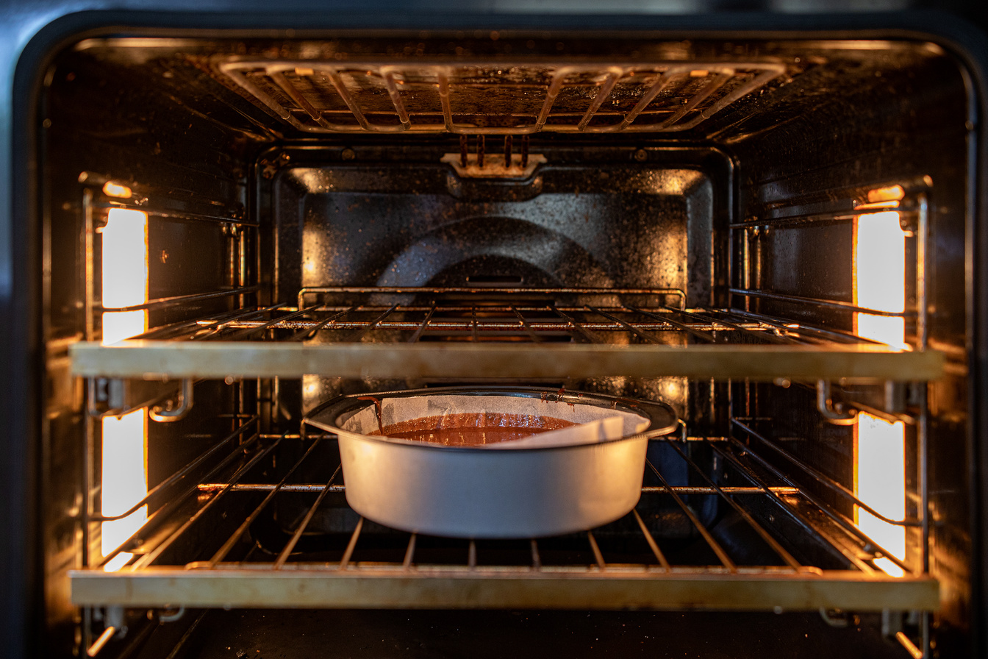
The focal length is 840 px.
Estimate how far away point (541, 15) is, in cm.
53.3
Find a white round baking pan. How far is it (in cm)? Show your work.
Pixel: (489, 472)
Edge pixels: (344, 463), (643, 466)
Apparent span = √((643 − 344)² + (466 − 463)²) = 299 px
Actual span ≈ 22.0 cm
Distance from the camera = focal length × actual span ÷ apparent span = 840 × 22.0 ÷ 299 = 61.8 cm
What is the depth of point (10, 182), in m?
0.52
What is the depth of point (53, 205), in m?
0.55
